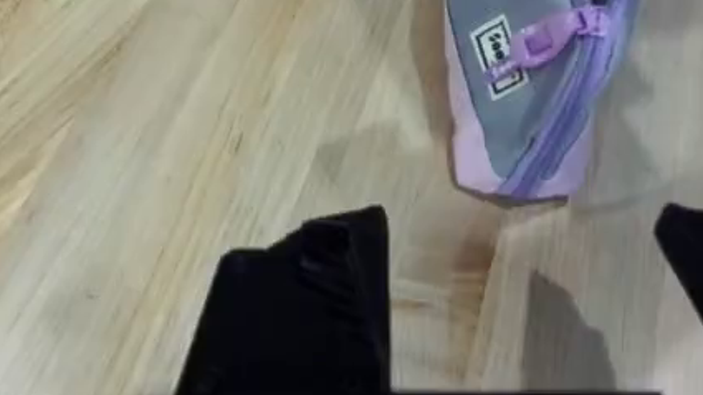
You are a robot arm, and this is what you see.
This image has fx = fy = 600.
- i need the depth for the surface at (116, 133)
Give it in mm. Answer in a sentence.
- Its depth is about 318 mm.
- i need the depth for the surface at (2, 197)
Give it in mm. Answer in a sentence.
- Its depth is about 302 mm.
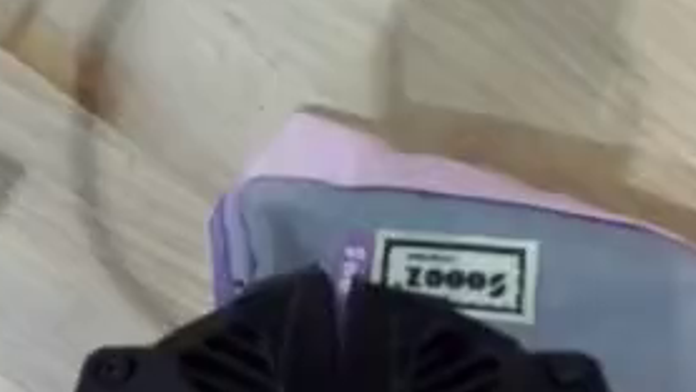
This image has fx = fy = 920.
- i need the depth for the surface at (187, 348)
Give it in mm. Answer in a sentence.
- Its depth is about 166 mm.
- i need the depth for the surface at (305, 13)
Give it in mm. Answer in a sentence.
- Its depth is about 257 mm.
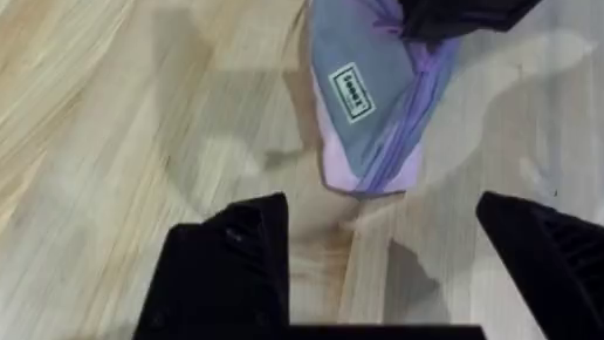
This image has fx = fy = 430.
- i need the depth for the surface at (557, 108)
Give it in mm. Answer in a sentence.
- Its depth is about 390 mm.
- i need the depth for the surface at (134, 143)
Give it in mm. Answer in a sentence.
- Its depth is about 311 mm.
